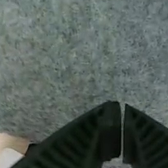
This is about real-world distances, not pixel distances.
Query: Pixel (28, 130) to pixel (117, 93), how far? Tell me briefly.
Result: Around 61 millimeters, point to point.
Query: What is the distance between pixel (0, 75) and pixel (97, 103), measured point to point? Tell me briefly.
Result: Approximately 60 millimeters.
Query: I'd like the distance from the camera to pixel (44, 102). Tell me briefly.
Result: 234 millimeters, roughly.
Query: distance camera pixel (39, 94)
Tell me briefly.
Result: About 233 millimeters from the camera.
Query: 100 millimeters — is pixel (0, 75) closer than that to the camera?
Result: no
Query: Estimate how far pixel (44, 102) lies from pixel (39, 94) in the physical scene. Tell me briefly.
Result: Around 6 millimeters, point to point.
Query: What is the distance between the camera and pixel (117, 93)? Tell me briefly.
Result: Somewhere near 226 millimeters.
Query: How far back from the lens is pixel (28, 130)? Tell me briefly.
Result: That's 243 millimeters.
